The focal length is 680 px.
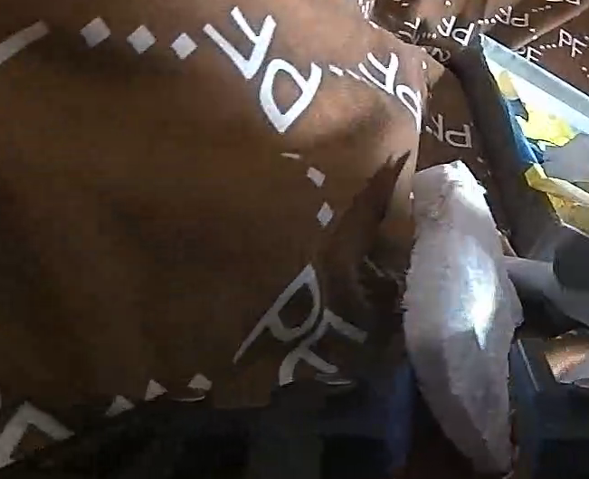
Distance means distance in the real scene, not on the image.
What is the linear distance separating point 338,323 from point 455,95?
10.89 inches

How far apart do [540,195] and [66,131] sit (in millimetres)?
240

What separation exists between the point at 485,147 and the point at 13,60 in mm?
295

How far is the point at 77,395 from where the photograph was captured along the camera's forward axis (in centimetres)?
10.2

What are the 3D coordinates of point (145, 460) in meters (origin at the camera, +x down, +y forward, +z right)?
(0.028, 0.084, -0.020)

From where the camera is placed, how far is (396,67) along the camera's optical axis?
224 millimetres

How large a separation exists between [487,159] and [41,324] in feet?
0.943

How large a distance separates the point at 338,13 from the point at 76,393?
5.66 inches

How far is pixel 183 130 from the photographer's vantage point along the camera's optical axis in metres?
0.119

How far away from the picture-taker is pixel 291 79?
0.155 meters

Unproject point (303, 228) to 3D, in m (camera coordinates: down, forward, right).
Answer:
(-0.002, 0.138, 0.002)

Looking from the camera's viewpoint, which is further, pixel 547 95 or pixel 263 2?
pixel 547 95

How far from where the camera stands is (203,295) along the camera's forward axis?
0.397 feet

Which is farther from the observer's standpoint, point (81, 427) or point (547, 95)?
point (547, 95)

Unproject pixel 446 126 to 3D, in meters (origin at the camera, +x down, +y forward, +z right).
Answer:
(-0.060, 0.351, 0.080)

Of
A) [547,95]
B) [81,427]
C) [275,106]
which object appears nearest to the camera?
[81,427]

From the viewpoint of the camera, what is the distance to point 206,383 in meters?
0.122

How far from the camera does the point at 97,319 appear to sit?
0.341 feet

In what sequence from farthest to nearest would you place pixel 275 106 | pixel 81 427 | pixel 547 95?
1. pixel 547 95
2. pixel 275 106
3. pixel 81 427

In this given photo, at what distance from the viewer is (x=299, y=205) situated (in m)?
0.137

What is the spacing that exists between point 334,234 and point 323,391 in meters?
0.050

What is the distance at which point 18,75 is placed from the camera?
9.7cm
